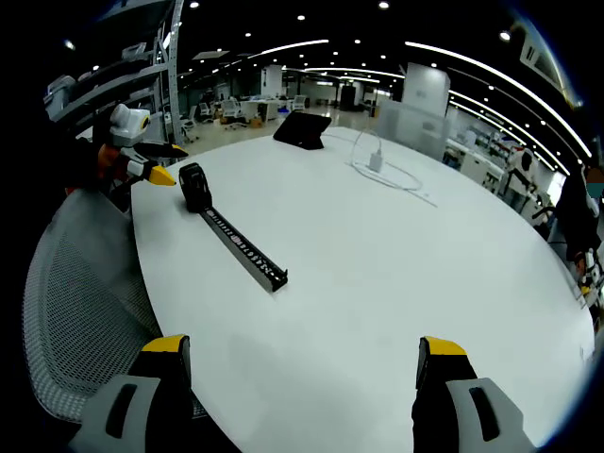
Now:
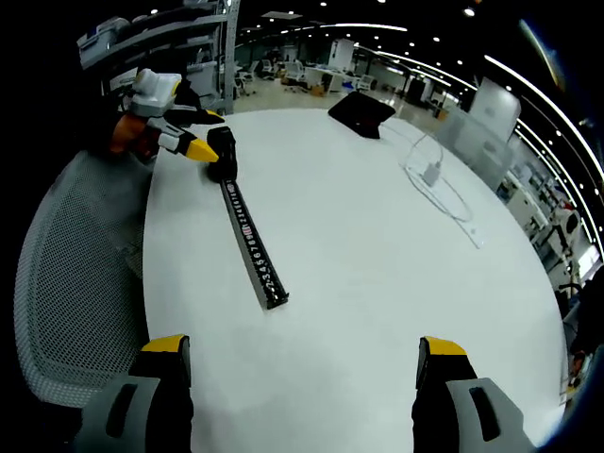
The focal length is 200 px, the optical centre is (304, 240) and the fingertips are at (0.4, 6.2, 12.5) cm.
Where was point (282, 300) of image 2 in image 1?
[283, 280]
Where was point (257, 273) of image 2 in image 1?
[255, 265]
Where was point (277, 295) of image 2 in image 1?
[277, 276]
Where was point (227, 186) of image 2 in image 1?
[207, 212]
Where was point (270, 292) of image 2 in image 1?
[271, 276]
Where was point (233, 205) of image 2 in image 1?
[217, 224]
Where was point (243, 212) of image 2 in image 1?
[227, 228]
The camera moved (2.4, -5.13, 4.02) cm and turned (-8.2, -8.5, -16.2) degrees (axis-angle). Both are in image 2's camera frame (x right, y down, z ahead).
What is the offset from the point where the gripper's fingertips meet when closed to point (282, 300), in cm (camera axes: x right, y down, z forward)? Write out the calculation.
Match in image 1: (283, 280)
Lens distortion: small
With the camera's turn undone = (283, 280) rotated by (8.2, 8.5, 16.2) degrees = (306, 248)
Disparity in y = 248 - 300 = -52 px
Pixels from centre = 248 - 240 = 8 px
Depth = (focal length * move down - pixels from centre * move ahead) / disparity = (200 * (-5.13) - 8 * 4.02) / (-52) = (-1026 - 32.16) / (-52) = -1058.16 / (-52) = 20.3 cm
Right of the camera ~ -2.3 cm
Down from the camera ~ 6.4 cm
From the fingertips = (right, down, depth) - fingertips = (-2.3, 6.4, 20.3) - (0.4, 6.2, 12.5) = (-2.7, 0.2, 7.8) cm
Would the fingertips close on that exact spot? no
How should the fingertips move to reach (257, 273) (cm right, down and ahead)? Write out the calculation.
Match in image 1: (255, 265)
Lens distortion: small
With the camera's turn undone = (255, 265) rotated by (8.2, 8.5, 16.2) degrees = (284, 226)
Disparity in y = 226 - 273 = -47 px
Pixels from centre = 226 - 240 = -14 px
Depth = (focal length * move down - pixels from centre * move ahead) / disparity = (200 * (-5.13) - (-14) * 4.02) / (-47) = (-1026 - (-56.28)) / (-47) = -969.72 / (-47) = 20.6 cm
Right of the camera ~ -5.0 cm
Down from the camera ~ 3.5 cm
From the fingertips = (right, down, depth) - fingertips = (-5.0, 3.5, 20.6) - (0.4, 6.2, 12.5) = (-5.4, -2.7, 8.1) cm
Would the fingertips close on that exact spot? no
